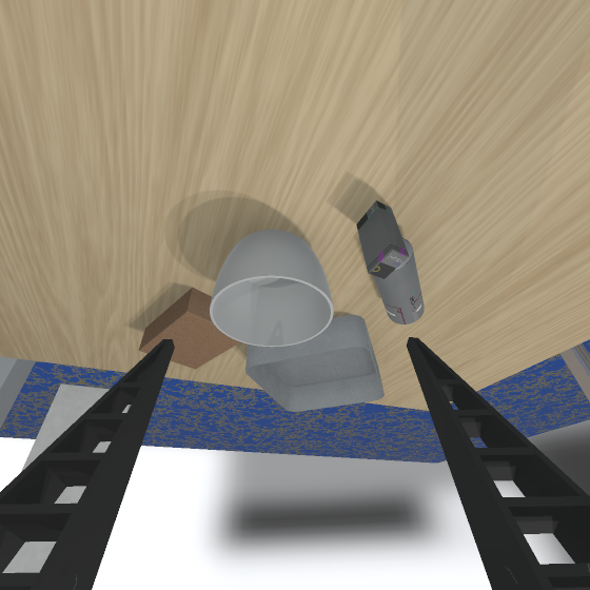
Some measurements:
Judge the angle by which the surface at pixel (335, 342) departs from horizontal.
90°.
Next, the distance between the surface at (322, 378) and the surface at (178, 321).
38.4 centimetres.
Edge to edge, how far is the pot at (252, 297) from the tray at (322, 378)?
9.0 centimetres.
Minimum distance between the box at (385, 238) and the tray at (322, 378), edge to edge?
17.8 centimetres.
